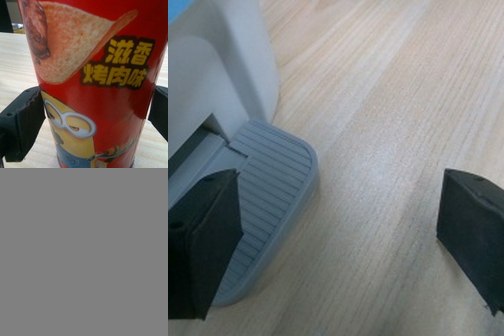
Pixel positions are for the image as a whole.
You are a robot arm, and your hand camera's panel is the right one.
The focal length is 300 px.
[request] What depth would a depth sensor at the camera report for pixel (388, 206) in mm? Leave out the unit.
[reply] 120
[request] Compute the depth of the pedal located at (272, 182) in camera coordinates. Report lengths in mm. Leave out the unit.
[reply] 115
[request] Estimate depth: pixel (333, 246). Report lengths in mm. Leave out the unit.
[reply] 113
[request] What distance separates pixel (251, 280) from the camera in mm? Leave out the unit.
[reply] 102
[request] Could you estimate how far pixel (293, 238) is from the camera in mm? Leave out the unit.
[reply] 116
[request] How far is pixel (496, 39) from me, looking through this camera in mm? Leave out the unit.
[reply] 165
[request] What's the range from the camera to pixel (252, 128) in mm? Leave out the unit.
[reply] 125
[request] Range to pixel (244, 118) in mm? Leave out the unit.
[reply] 127
